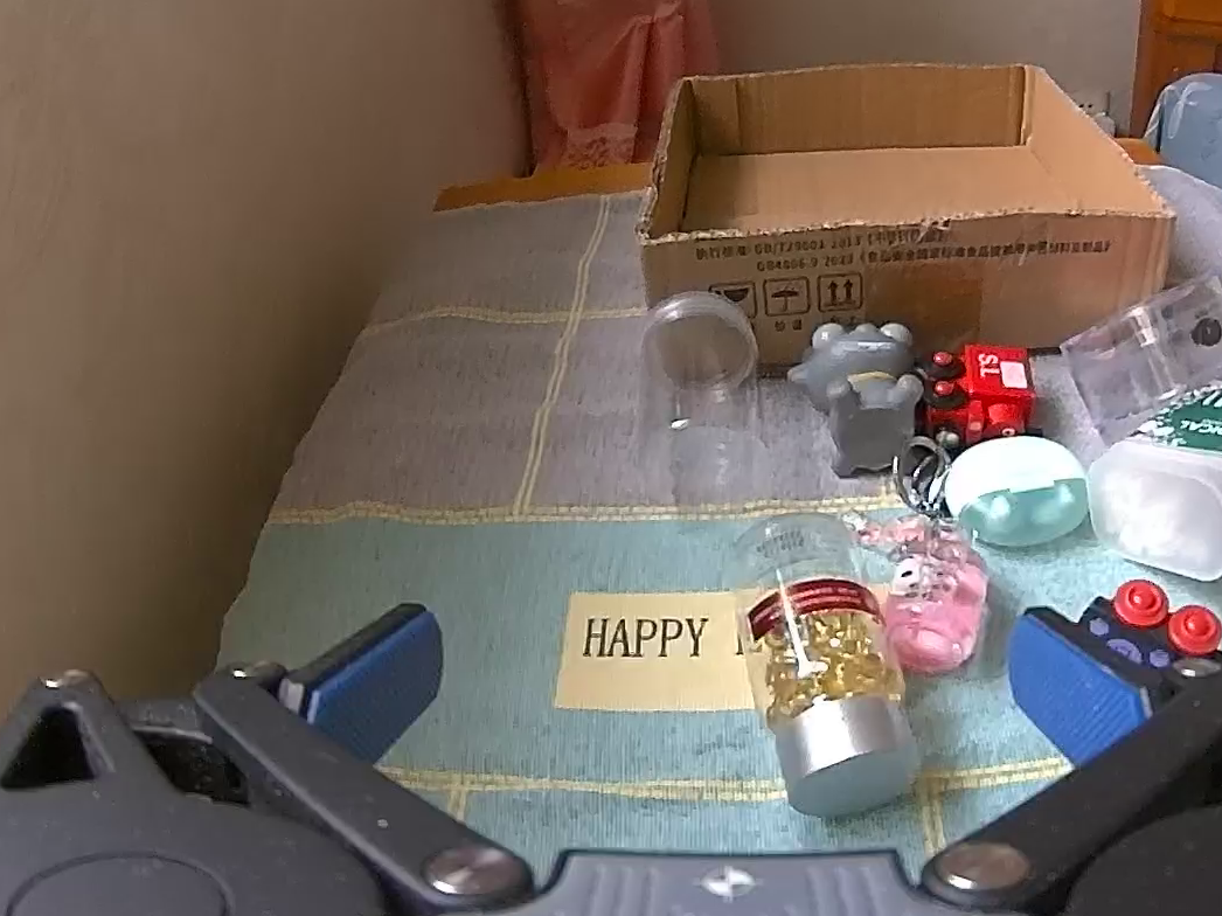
<question>How wide should I open the fingers to get around the capsule bottle? Answer in a sentence.</question>
<answer>I'd say 4.5 centimetres.</answer>
<question>How far away from the viewer does the capsule bottle sit? Tell me briefly.</question>
<answer>Somewhere near 24.5 centimetres.</answer>
